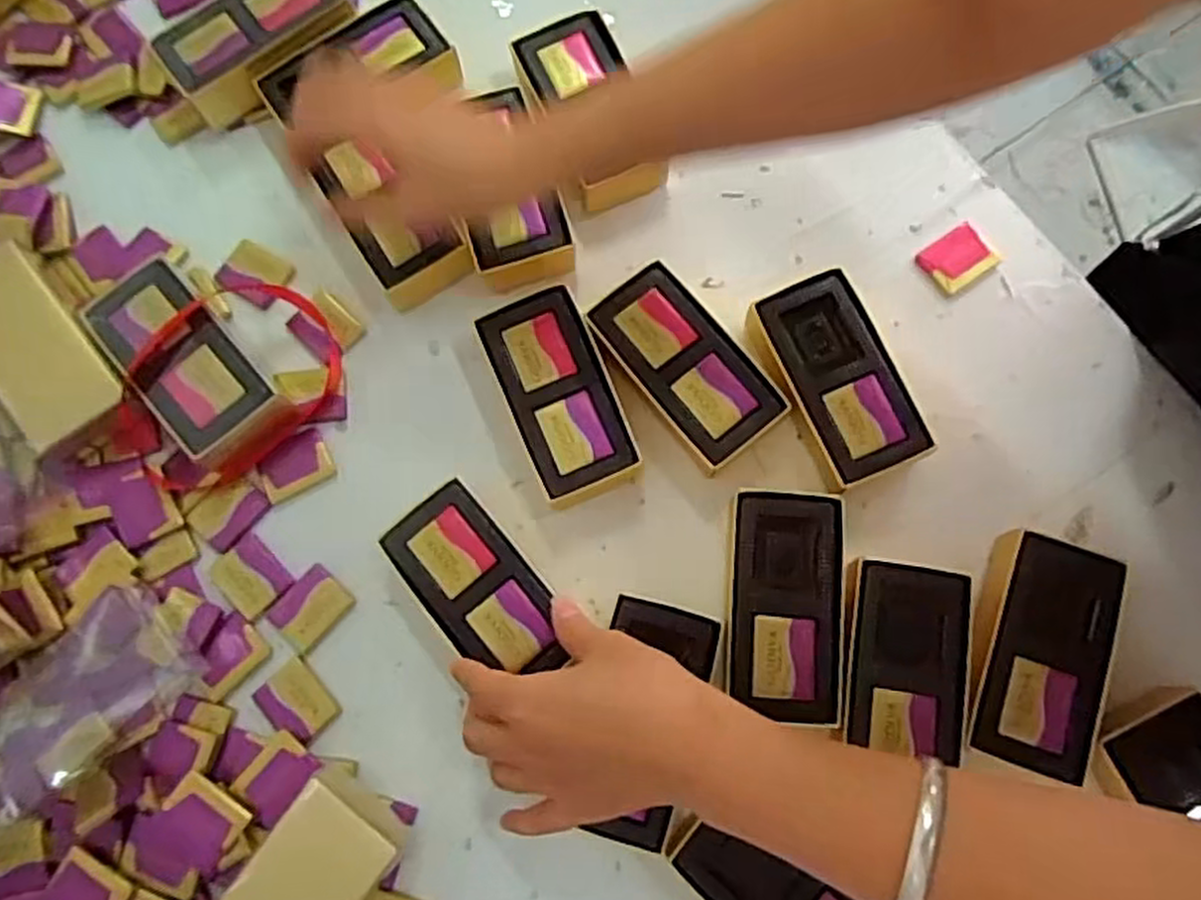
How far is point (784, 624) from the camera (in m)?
0.384
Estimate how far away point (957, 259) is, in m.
0.452
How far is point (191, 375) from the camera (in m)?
0.413
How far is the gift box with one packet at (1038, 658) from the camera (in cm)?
39.1
